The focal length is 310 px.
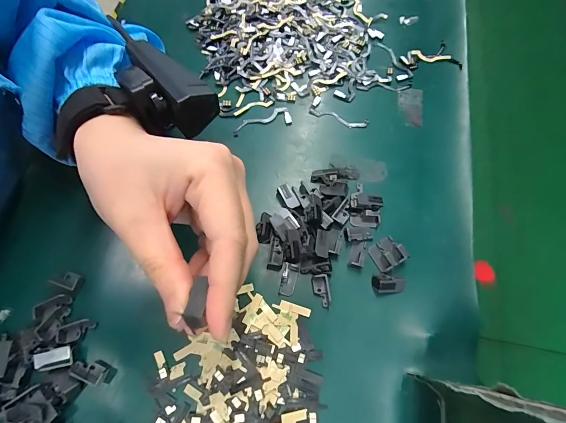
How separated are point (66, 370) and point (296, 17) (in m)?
0.357

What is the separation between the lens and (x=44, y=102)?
0.651 ft

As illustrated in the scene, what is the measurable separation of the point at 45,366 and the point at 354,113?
0.299 meters

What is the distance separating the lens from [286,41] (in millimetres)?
307

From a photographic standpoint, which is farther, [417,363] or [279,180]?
[279,180]

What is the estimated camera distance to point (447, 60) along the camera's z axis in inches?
12.30

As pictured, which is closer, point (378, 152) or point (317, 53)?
point (378, 152)

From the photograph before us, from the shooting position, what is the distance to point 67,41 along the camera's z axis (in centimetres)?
19.1

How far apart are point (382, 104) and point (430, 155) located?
6.4 centimetres

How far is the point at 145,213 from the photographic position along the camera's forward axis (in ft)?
0.485

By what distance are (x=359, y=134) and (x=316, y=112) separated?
44 mm

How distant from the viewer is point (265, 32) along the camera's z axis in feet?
1.014

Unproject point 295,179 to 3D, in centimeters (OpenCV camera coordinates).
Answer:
(1.0, -2.6, 25.8)

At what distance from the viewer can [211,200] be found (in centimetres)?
13.9

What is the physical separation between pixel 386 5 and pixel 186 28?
0.708 ft

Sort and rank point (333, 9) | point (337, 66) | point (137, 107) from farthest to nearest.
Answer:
point (333, 9)
point (337, 66)
point (137, 107)

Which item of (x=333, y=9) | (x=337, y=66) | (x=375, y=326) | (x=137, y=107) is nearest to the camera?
(x=137, y=107)

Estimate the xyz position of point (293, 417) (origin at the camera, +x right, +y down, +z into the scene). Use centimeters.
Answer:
(0.6, 12.9, 19.5)

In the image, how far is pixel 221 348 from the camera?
20.8cm

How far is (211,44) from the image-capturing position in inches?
12.16

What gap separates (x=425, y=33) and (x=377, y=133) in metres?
0.150

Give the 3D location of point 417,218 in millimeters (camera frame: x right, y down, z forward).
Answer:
(104, 6, 244)
